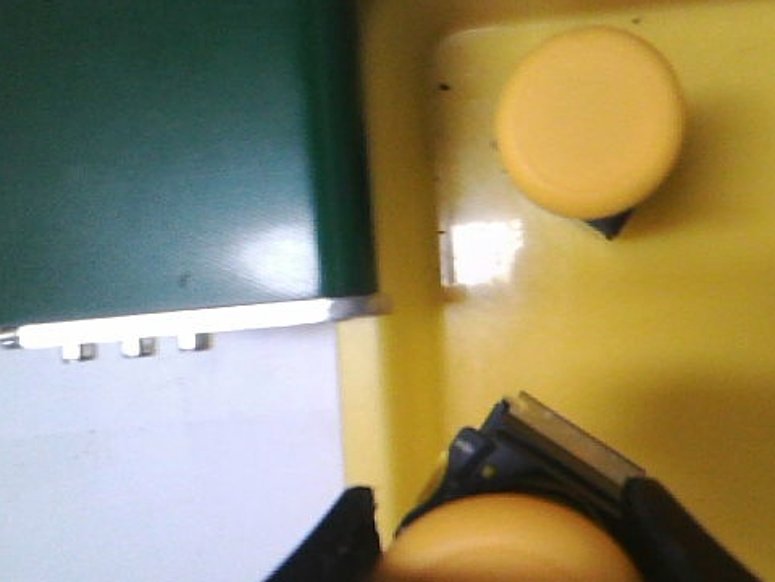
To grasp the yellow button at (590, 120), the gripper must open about 1.5 inches.
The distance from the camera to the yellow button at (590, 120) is 6.4 inches.
